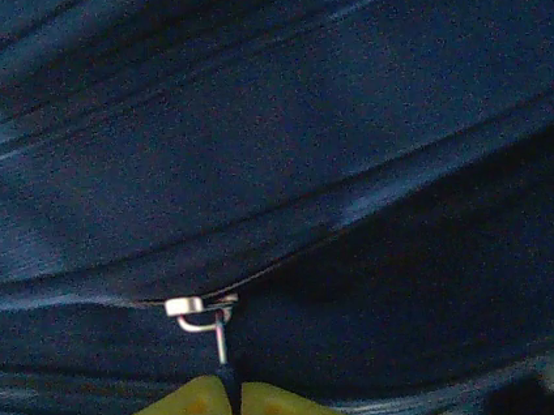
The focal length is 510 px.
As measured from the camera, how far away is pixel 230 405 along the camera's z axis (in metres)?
0.084

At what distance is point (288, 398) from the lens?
0.270 feet

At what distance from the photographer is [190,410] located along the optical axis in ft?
0.254

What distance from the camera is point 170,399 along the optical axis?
0.262 ft
